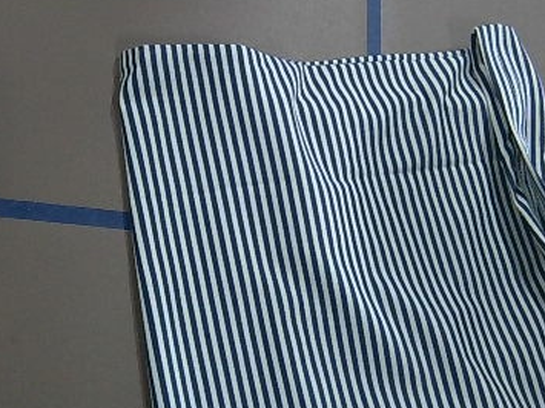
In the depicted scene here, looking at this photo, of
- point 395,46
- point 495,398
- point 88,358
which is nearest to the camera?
point 88,358

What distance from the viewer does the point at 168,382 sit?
0.38 m

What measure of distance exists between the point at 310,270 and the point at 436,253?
0.08 m

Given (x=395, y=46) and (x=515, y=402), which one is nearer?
(x=515, y=402)

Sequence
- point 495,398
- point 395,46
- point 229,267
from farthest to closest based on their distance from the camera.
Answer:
point 395,46 → point 495,398 → point 229,267

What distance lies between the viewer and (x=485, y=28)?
0.48 meters

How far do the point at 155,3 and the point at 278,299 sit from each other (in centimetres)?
18.9

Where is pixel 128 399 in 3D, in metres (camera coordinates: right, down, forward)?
(-0.075, 0.102, 0.374)

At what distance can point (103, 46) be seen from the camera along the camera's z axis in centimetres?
40.6

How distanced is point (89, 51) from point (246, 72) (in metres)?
0.09

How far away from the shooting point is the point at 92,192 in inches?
15.30

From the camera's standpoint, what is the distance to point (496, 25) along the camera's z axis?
0.49 meters

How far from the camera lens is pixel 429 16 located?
476 millimetres

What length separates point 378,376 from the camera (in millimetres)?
412

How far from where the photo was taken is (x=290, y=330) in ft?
1.32

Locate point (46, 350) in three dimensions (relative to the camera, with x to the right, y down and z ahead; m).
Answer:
(-0.116, 0.075, 0.366)

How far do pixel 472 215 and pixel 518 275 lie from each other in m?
0.05

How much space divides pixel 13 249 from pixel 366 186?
20.6 cm

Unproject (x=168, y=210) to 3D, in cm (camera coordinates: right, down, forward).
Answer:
(-5.8, 0.4, 39.7)

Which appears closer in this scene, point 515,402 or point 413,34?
point 515,402

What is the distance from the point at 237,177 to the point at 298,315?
85mm

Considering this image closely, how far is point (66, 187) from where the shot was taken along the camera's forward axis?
385 mm
